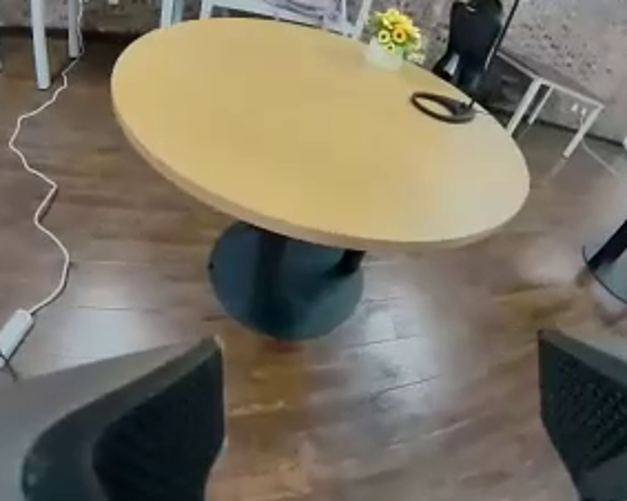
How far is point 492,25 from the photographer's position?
6.206 feet

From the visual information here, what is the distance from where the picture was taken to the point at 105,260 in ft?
4.181

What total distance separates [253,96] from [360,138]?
25.3 centimetres

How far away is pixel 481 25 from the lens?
1.929 meters

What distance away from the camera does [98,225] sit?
1364 millimetres

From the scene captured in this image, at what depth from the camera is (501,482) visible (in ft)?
3.337

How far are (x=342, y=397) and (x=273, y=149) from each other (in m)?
0.913

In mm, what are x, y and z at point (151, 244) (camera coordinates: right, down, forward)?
(-674, -7, 1381)

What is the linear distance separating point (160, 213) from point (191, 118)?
102.5 centimetres

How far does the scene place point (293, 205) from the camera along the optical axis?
0.508m

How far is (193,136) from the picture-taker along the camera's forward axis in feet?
1.821

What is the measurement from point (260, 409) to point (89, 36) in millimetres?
3274

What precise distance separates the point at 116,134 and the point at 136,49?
1.274m

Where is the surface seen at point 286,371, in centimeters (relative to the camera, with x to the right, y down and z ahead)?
(-9.7, 41.9, 117.8)

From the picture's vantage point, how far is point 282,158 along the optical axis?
57.3 centimetres

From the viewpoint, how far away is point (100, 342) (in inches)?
42.46

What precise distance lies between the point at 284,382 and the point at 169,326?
439 millimetres

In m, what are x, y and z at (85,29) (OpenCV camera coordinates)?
(-2.133, -1.815, 2.360)
